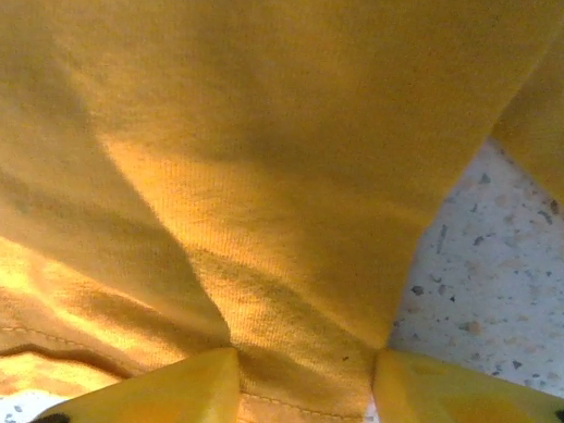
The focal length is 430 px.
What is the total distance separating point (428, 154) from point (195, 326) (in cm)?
6.0

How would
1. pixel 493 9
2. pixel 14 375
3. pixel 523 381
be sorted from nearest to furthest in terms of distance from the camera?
pixel 493 9 < pixel 523 381 < pixel 14 375

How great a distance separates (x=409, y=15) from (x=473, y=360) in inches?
2.68

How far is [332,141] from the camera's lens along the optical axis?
7.5cm

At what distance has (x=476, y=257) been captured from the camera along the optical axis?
0.259 feet

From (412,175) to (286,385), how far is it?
53mm

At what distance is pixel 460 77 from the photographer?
6.7 centimetres

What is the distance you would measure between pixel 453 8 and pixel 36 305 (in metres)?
0.103

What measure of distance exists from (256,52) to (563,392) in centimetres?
9.1

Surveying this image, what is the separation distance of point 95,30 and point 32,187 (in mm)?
33

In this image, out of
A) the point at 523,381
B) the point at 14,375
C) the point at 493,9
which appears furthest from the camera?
the point at 14,375

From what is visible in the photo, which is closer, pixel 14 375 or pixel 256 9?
pixel 256 9

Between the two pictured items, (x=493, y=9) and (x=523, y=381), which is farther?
(x=523, y=381)

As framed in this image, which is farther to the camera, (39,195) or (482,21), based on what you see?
(39,195)

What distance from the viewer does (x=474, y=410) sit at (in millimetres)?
68

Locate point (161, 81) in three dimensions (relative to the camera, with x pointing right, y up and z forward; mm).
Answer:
(-21, 23, 75)

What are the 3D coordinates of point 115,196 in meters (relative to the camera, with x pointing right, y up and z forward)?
(-0.032, 0.003, 0.085)

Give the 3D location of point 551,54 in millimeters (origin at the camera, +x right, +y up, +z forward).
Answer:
(44, 25, 66)

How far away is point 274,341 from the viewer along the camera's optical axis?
3.57 inches

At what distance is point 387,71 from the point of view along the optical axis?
0.226ft

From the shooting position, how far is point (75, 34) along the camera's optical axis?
0.250 feet

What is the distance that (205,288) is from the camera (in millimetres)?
89

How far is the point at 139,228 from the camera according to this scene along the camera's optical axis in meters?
0.087
